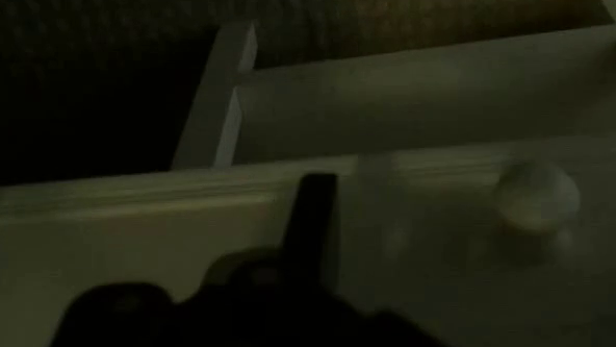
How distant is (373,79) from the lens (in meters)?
0.576

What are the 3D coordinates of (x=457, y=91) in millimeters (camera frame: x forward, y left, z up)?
(575, -115, 63)

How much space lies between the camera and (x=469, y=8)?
652 millimetres

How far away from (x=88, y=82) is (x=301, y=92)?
23.2cm

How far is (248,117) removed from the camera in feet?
1.942

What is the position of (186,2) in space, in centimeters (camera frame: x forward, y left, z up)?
(66.0, 10.3, 14.7)

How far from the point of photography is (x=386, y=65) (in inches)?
22.65

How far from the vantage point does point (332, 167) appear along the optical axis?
0.660ft

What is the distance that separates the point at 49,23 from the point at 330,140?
27.2cm

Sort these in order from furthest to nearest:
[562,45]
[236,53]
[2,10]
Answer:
[2,10] > [236,53] > [562,45]

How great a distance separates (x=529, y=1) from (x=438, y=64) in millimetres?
138

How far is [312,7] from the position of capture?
25.90 inches

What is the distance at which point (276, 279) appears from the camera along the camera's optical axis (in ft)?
0.386

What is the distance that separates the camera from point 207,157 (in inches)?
20.03

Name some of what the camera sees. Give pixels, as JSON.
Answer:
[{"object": "round knob", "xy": [537, 196]}]

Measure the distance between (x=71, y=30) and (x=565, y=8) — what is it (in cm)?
43.2

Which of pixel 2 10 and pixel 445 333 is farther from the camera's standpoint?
pixel 2 10
